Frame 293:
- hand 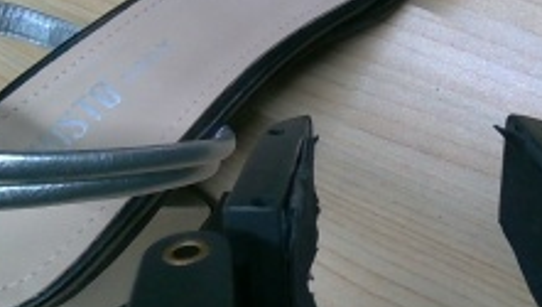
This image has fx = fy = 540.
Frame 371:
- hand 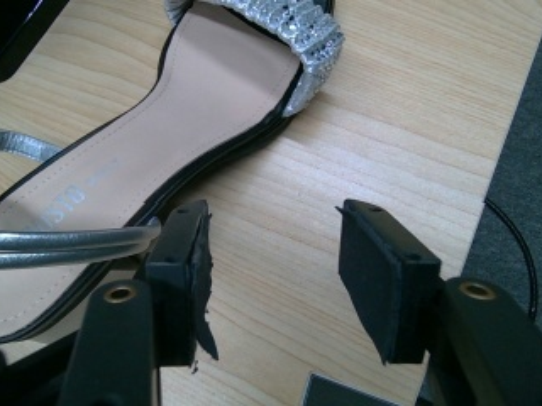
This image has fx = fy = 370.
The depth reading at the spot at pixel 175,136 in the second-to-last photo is 5.6 in.
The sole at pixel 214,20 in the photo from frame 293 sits 6.2 in from the camera.
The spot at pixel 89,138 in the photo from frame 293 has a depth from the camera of 5.6 in.
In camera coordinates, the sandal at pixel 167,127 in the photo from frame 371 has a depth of 6.5 in.
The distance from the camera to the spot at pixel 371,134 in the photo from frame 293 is 6.8 in.
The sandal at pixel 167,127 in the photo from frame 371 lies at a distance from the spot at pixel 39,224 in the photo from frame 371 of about 2.6 in.
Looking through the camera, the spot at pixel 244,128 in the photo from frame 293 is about 7.2 in away.
